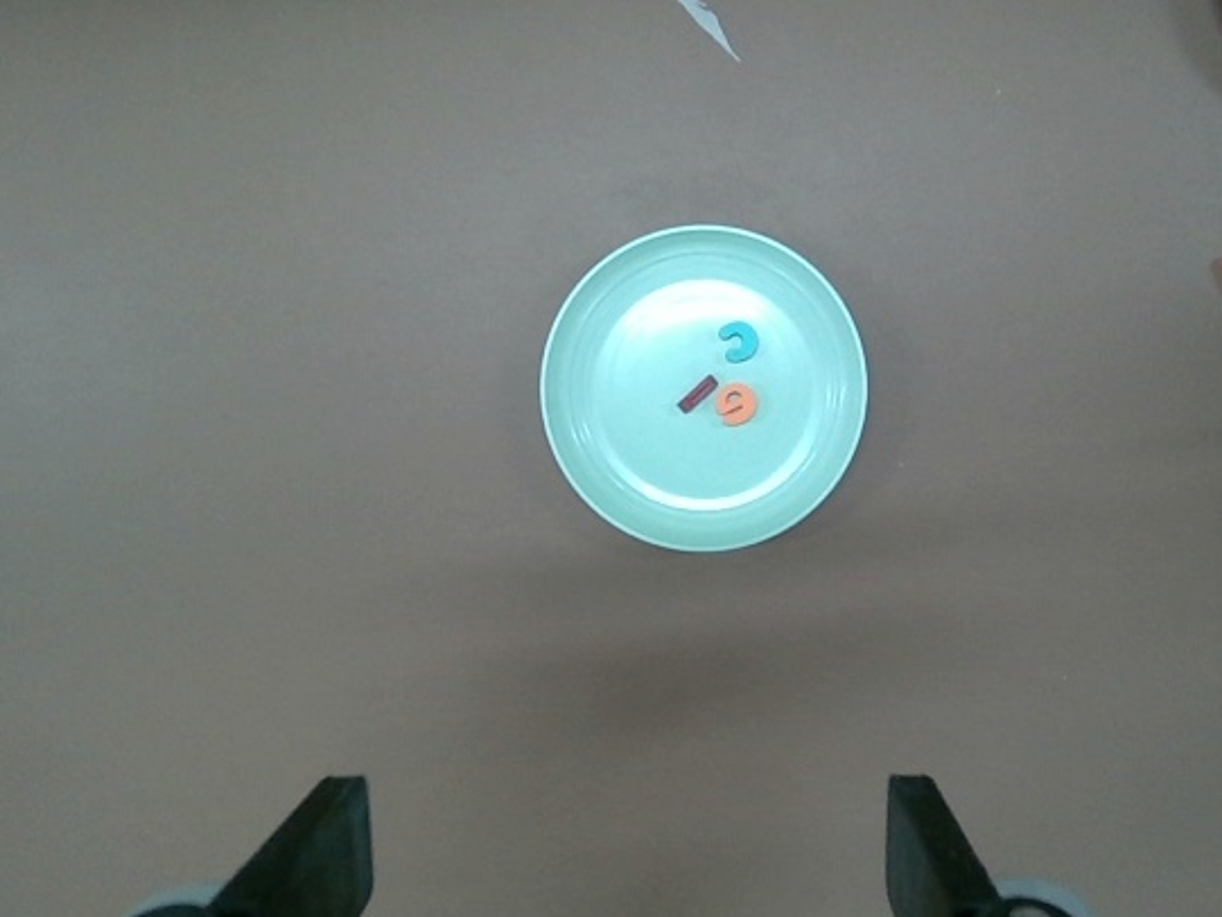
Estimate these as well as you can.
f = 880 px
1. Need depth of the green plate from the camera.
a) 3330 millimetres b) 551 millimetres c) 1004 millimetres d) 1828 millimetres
b
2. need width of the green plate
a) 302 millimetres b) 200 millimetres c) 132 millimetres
b
